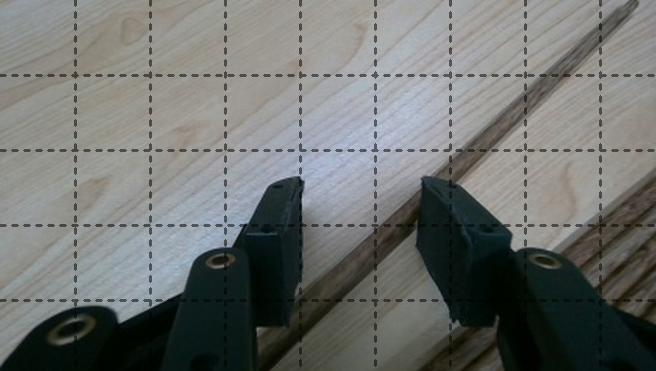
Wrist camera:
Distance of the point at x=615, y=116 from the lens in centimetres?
12.5 cm.
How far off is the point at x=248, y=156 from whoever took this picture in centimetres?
12.0 cm.
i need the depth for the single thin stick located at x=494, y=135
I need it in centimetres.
12.2 cm.
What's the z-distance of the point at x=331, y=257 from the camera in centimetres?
10.7 cm.
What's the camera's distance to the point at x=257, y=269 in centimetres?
7.0 cm.
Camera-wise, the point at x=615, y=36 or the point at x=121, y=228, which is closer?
The point at x=121, y=228.
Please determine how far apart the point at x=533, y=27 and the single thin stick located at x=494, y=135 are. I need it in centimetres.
5.9 cm.
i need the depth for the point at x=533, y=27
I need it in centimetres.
14.1 cm.
